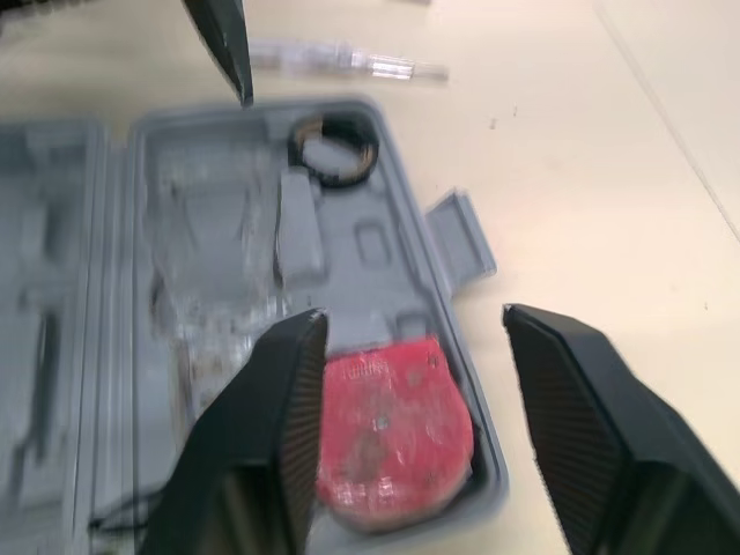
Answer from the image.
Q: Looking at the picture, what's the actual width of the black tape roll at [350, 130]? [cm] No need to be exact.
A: ~4 cm
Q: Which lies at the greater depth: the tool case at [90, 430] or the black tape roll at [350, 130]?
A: the black tape roll
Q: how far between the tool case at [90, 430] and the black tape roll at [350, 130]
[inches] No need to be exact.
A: ~7 in
